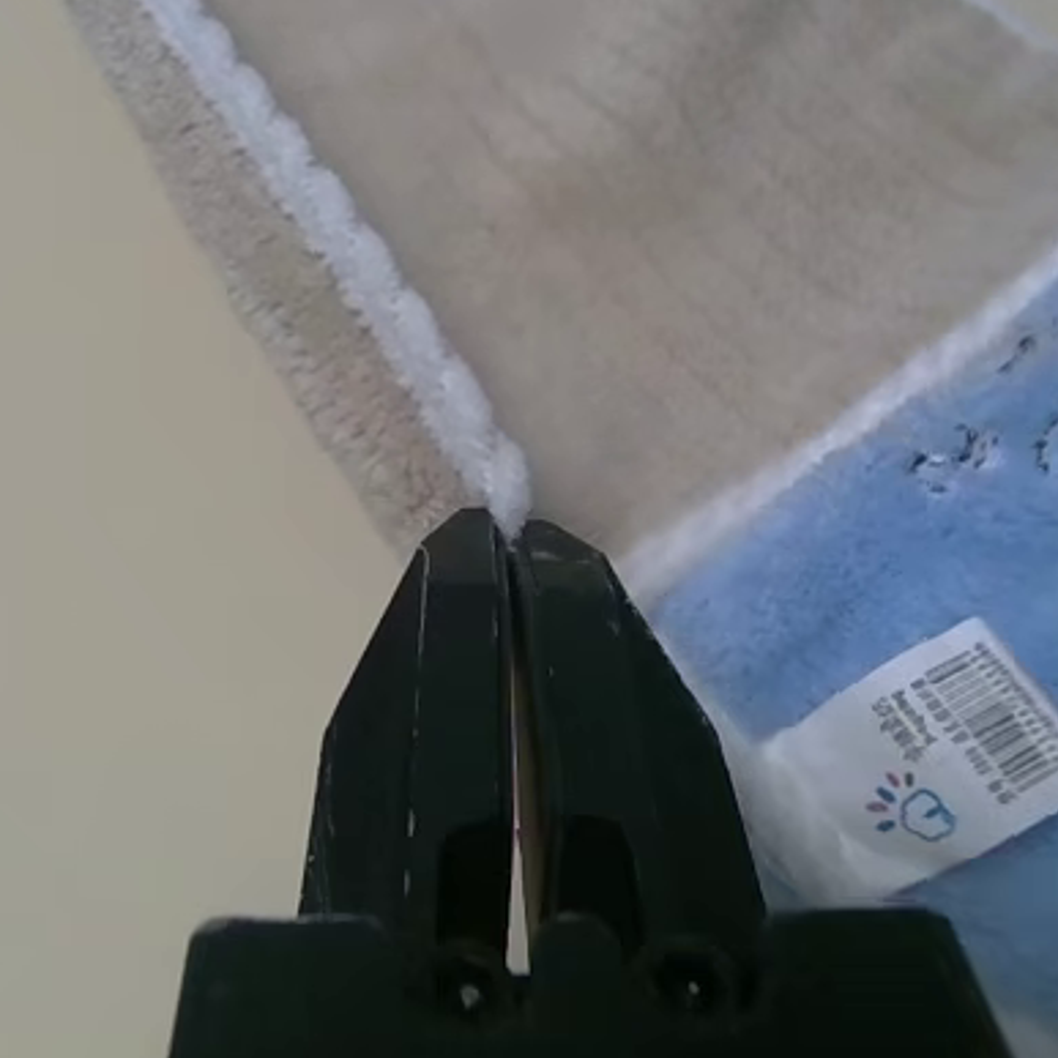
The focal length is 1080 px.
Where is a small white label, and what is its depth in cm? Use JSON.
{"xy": [944, 753], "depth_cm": 13.6}
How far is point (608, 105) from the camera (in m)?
0.193
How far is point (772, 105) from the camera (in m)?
0.195
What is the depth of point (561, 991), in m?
0.063
